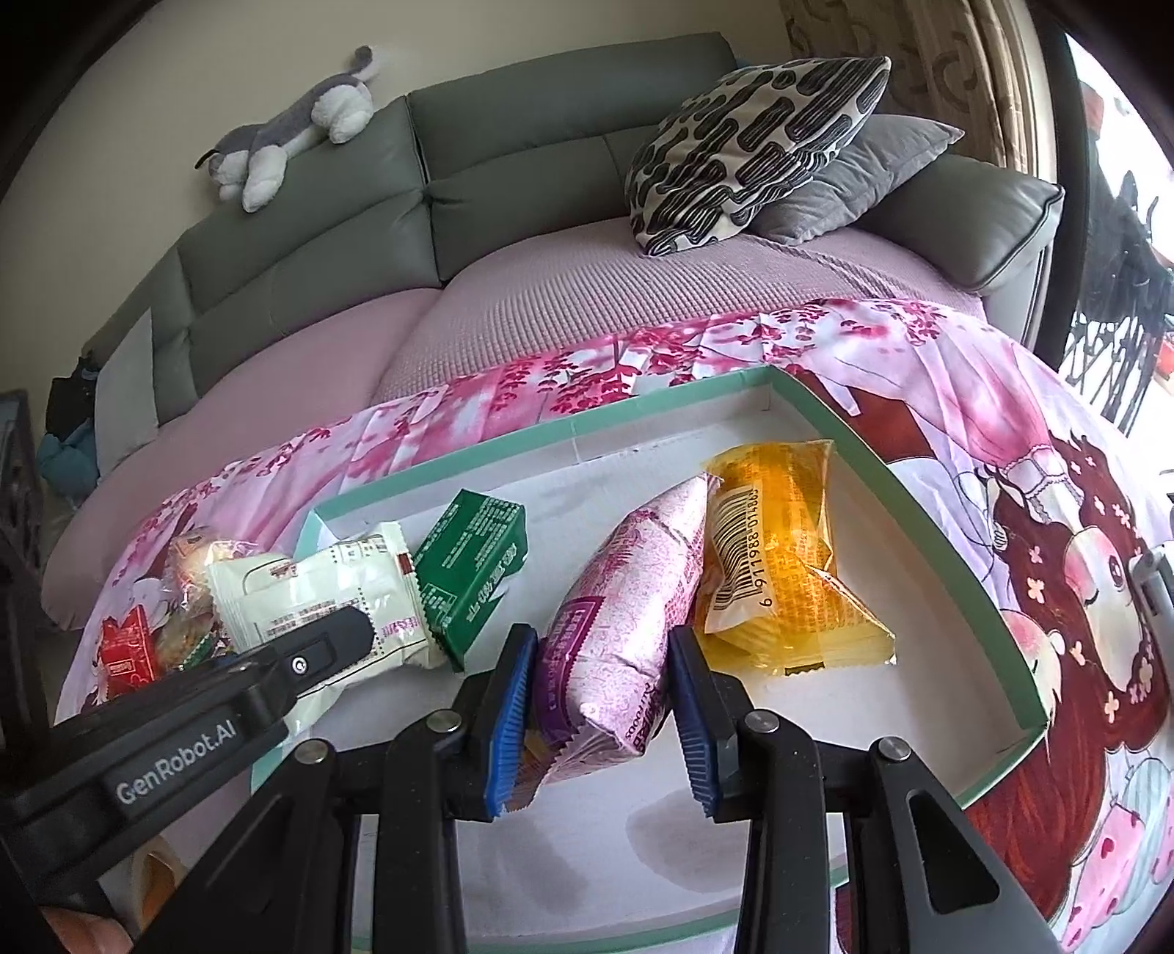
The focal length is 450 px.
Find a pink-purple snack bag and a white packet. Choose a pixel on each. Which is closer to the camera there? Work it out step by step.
Pink-purple snack bag: pixel (624, 624), depth: about 10.5 cm
White packet: pixel (323, 602), depth: about 13.5 cm
Comparison: 10.5 < 13.5
Closer: pink-purple snack bag
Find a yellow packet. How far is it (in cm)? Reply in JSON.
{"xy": [786, 573], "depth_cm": 12.1}
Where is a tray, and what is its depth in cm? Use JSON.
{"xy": [911, 691], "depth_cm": 12.7}
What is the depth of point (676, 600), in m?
0.12
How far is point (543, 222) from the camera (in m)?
0.74
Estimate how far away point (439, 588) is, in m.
0.18
